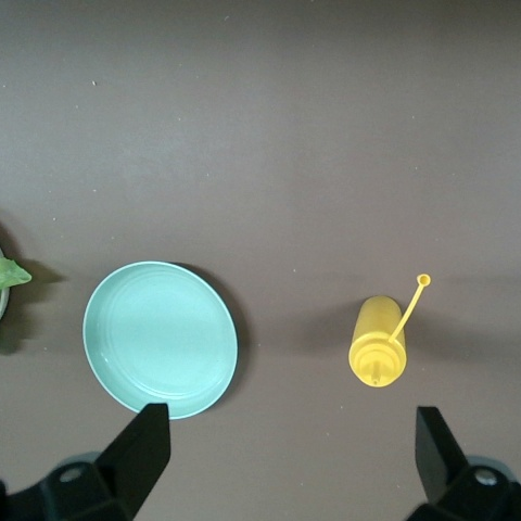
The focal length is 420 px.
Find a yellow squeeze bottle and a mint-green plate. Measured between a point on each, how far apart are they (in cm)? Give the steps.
Yellow squeeze bottle: at (378, 347), depth: about 34.1 cm
Mint-green plate: at (159, 328), depth: about 52.3 cm
Offset in the image plane: about 25.0 cm
Depth offset = 52.3 - 34.1 = 18.2 cm
Distance = sqrt(offset in the image plane^2 + depth offset^2) = sqrt(25.0^2 + 18.2^2) = 30.9 cm
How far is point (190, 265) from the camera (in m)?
0.510
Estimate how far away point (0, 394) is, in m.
0.579
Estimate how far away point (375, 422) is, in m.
0.507
